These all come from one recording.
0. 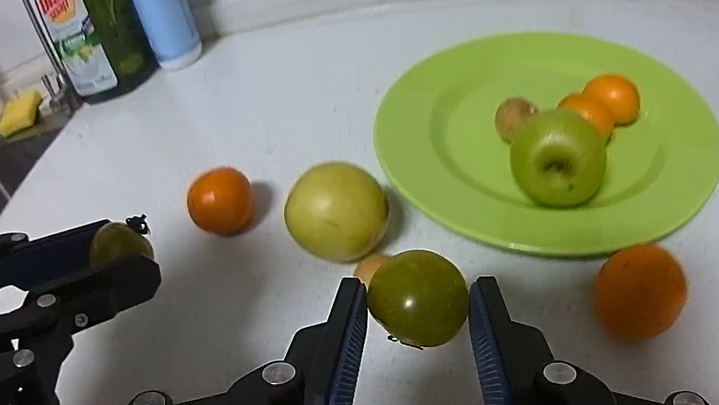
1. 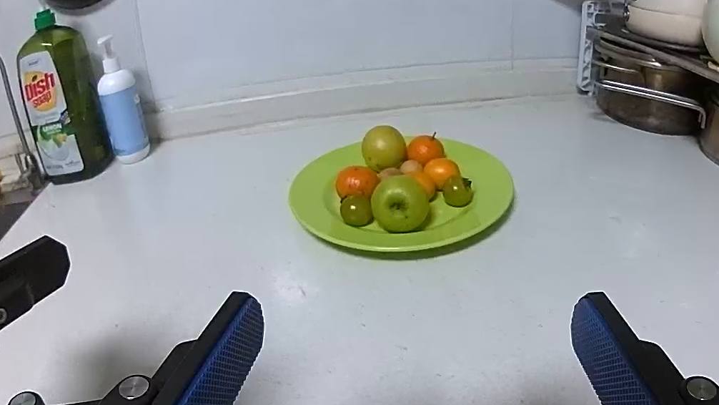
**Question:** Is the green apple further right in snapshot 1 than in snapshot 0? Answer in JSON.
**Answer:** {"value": "no"}

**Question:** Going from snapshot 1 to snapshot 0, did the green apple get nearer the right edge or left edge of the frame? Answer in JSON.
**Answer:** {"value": "right edge"}

